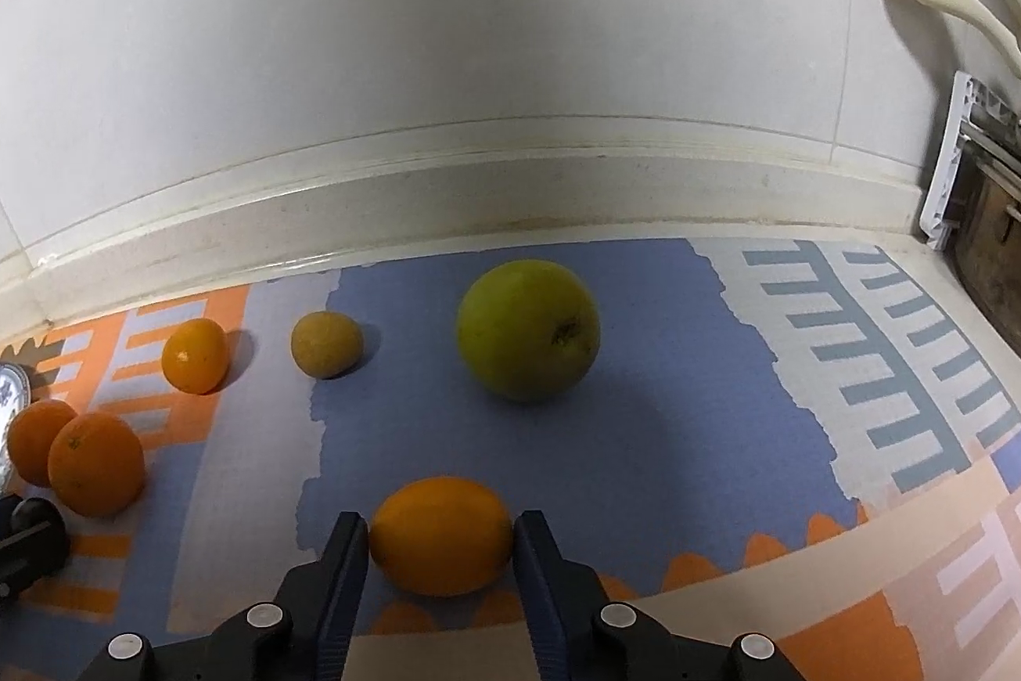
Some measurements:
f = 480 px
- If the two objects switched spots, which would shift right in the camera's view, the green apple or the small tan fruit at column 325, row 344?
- the small tan fruit
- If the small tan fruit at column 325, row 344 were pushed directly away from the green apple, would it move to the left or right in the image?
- left
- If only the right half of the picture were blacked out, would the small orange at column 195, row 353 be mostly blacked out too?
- no
